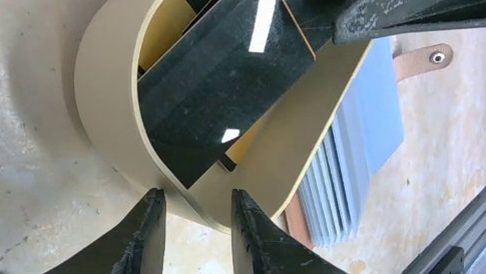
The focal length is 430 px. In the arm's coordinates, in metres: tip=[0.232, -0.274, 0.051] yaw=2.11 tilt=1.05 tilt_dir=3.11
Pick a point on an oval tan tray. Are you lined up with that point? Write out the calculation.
Oval tan tray: pixel (269, 173)
Where the gripper would land if it went straight down: (197, 200)
Gap right in the picture ≈ 0.054 m
Gap up in the picture ≈ 0.005 m
Picture right, in the arm's axes = (cos(yaw), sin(yaw)) = (cos(2.11), sin(2.11)) = (-0.513, 0.858)
Picture up, in the arm's axes = (-sin(yaw), cos(yaw)) = (-0.858, -0.513)
Move = gap right × picture right + gap up × picture up = 0.054 × (-0.513, 0.858) + 0.005 × (-0.858, -0.513) = (-0.032, 0.044) m
New position = tip + move = (0.232, -0.274) + (-0.032, 0.044) = (0.200, -0.230) m
Distance to move = √((-0.032)² + 0.044²) = 0.054 m
Lined up (within 0.02 m)? 0.054 ≥ 0.02, so no
